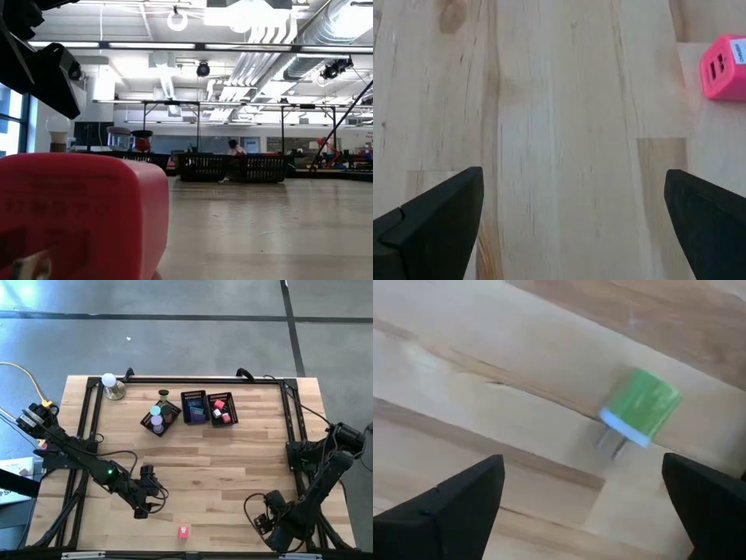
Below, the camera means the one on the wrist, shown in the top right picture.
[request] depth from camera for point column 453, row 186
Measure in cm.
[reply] 8.8 cm
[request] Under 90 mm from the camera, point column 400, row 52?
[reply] No
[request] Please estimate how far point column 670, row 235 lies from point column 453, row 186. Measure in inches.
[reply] 5.5 in
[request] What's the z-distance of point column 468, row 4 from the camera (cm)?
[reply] 22.2 cm
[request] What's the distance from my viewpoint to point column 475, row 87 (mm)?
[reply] 202 mm
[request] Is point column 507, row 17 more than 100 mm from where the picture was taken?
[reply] Yes
